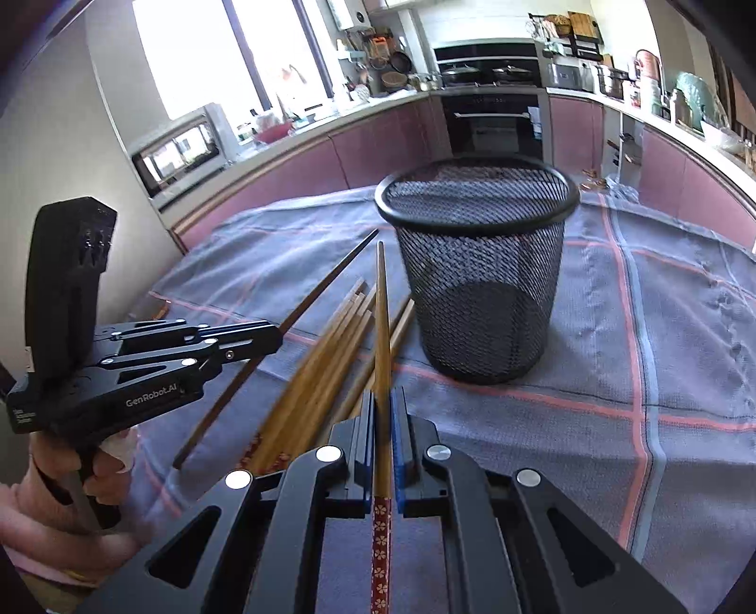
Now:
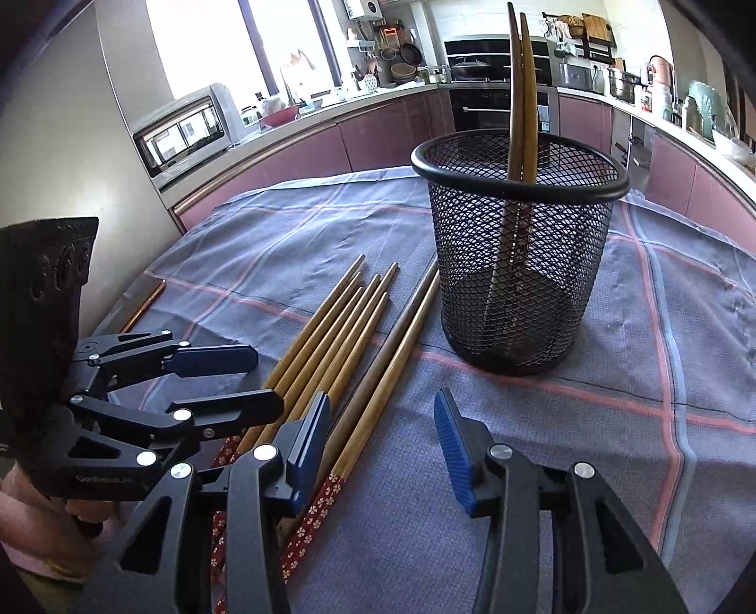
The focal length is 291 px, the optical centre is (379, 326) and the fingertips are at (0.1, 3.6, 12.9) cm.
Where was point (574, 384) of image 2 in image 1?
[542, 391]
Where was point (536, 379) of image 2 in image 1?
[505, 387]
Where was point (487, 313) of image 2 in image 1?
[456, 329]
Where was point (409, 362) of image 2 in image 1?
[390, 375]
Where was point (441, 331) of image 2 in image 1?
[419, 345]
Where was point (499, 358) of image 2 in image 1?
[469, 369]
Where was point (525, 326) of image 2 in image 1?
[491, 340]
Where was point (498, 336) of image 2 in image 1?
[467, 349]
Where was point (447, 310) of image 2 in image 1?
[421, 328]
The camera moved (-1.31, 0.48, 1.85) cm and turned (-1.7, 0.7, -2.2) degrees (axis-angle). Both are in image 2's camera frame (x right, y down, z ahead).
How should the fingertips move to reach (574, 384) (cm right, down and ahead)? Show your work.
Same point in image 1: (542, 391)
Lens distortion: too large to triangulate
Depth: about 11.8 cm
Right of the camera: about 9.6 cm
Down from the camera: about 2.8 cm
From the fingertips = (right, down, depth) - fingertips = (9.6, 2.8, 11.8) - (0.1, 3.6, 12.9) = (9.5, -0.8, -1.1) cm
Would closing now pinch that exact spot? no
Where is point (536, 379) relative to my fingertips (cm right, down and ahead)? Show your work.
Same point in image 1: (505, 387)
Lens distortion: too large to triangulate
Depth: about 12.6 cm
Right of the camera: about 7.7 cm
Down from the camera: about 2.6 cm
From the fingertips = (right, down, depth) - fingertips = (7.7, 2.6, 12.6) - (0.1, 3.6, 12.9) = (7.6, -1.0, -0.3) cm
Would closing now pinch that exact spot? no
